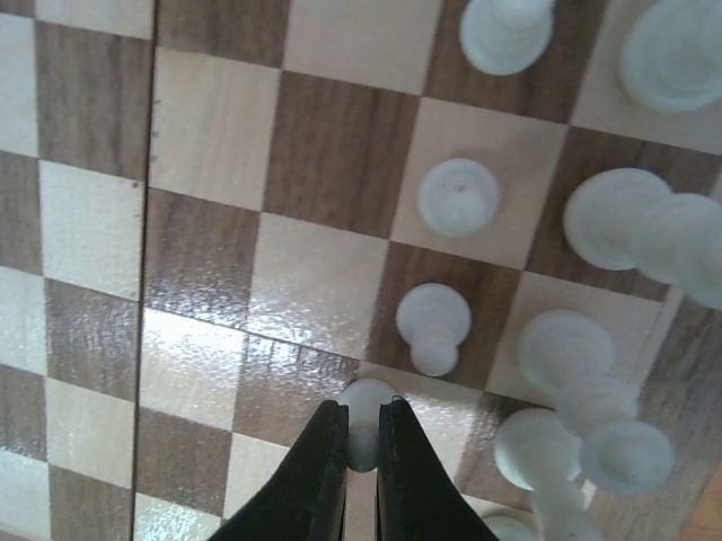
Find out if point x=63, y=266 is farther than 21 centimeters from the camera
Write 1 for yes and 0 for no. 0
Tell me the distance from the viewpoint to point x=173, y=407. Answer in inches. around 4.7 inches
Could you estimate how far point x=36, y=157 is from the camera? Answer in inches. around 4.2 inches
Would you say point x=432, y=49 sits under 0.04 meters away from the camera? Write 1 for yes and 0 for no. 0
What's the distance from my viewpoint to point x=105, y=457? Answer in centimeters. around 12.9 centimeters
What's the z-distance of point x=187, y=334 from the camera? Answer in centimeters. around 11.2 centimeters
